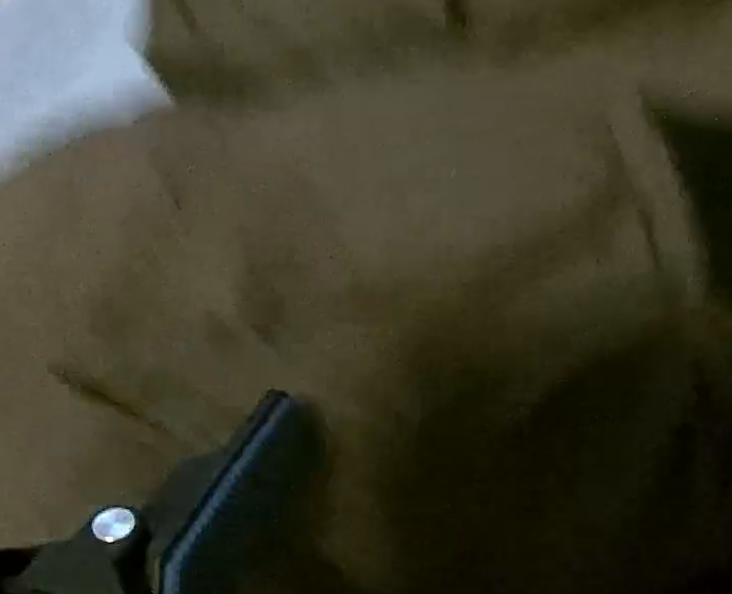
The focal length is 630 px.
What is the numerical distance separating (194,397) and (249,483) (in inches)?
3.17

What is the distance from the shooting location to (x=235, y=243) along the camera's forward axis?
201mm

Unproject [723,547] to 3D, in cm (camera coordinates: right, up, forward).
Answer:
(7.6, -6.0, 11.9)

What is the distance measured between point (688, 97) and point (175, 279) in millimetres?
178

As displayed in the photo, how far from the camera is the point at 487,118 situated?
197mm

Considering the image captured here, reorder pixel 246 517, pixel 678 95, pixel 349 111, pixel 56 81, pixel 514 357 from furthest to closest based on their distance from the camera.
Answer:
pixel 56 81 → pixel 349 111 → pixel 678 95 → pixel 514 357 → pixel 246 517

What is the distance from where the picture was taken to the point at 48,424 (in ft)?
0.591

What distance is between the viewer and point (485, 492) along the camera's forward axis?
14.3cm

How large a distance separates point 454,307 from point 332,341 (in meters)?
0.035

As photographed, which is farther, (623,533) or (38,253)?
(38,253)

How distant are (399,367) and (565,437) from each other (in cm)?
4.6

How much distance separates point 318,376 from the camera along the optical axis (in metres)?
0.169

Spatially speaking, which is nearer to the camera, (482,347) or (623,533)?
(623,533)

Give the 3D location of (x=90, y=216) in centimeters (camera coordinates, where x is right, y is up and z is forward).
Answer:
(-11.0, 2.7, 23.0)

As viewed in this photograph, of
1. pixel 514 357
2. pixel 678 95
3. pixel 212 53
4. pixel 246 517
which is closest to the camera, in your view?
pixel 246 517

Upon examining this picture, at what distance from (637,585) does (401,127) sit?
0.509 ft

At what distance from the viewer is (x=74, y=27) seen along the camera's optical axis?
0.452m

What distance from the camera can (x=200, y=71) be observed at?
25.2cm

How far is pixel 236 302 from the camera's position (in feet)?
0.620

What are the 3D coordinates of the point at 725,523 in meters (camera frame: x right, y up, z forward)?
(0.078, -0.055, 0.121)

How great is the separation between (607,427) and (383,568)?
6.4cm

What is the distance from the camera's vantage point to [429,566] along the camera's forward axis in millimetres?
137
